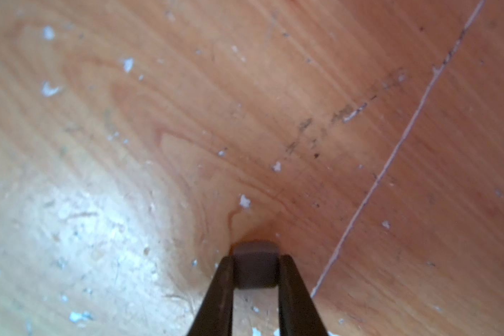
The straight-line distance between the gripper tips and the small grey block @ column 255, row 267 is 0.2 cm.
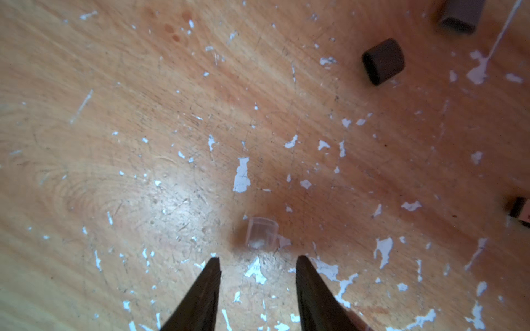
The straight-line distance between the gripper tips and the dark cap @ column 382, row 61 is 11.5 cm.
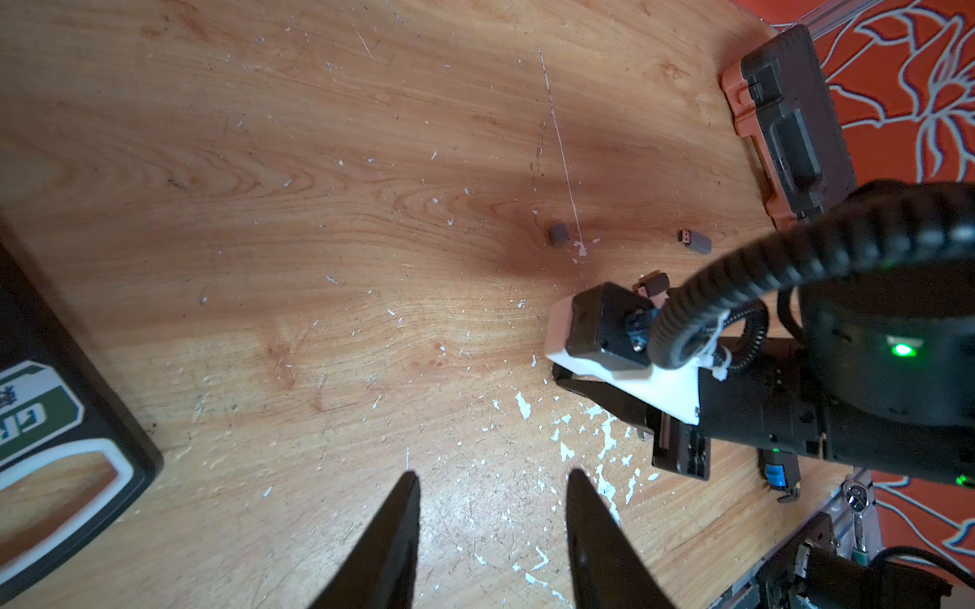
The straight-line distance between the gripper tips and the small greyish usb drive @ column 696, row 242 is 39.1 cm.
